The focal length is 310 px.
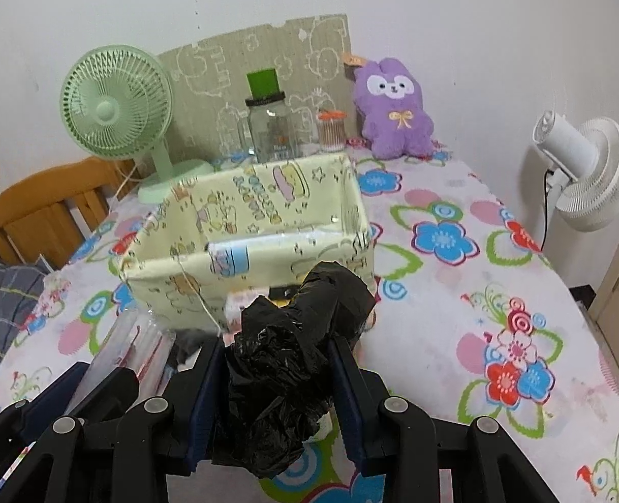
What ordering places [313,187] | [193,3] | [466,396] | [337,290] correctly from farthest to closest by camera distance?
1. [193,3]
2. [313,187]
3. [466,396]
4. [337,290]

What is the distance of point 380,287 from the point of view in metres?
0.296

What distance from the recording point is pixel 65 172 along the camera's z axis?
641 mm

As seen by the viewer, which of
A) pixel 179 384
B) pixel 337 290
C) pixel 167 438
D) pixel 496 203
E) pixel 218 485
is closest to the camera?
pixel 167 438

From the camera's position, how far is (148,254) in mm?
252

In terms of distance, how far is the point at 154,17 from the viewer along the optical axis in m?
0.474

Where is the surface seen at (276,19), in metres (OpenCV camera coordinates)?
(-0.052, -0.474, 0.508)

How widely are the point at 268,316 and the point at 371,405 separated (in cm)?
4.6

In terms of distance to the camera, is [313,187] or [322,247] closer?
[322,247]

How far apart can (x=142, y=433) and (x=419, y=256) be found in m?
0.311

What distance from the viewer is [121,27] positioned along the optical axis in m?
0.473

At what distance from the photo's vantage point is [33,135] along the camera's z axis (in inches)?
23.11

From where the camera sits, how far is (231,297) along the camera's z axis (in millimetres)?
207

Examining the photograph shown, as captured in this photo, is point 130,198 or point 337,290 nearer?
point 337,290

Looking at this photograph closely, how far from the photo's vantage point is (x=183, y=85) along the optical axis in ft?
1.917

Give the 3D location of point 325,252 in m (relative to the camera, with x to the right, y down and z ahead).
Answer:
(0.010, 0.000, 0.202)

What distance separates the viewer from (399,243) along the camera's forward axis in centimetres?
34.5

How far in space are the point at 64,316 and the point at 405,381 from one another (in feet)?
1.370

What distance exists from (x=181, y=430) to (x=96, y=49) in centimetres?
55.2

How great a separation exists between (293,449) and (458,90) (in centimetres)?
74.3

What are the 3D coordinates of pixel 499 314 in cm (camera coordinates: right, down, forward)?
(17.6, 5.4, 24.5)

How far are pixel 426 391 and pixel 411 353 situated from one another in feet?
0.119

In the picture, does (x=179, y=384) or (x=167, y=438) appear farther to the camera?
(x=179, y=384)
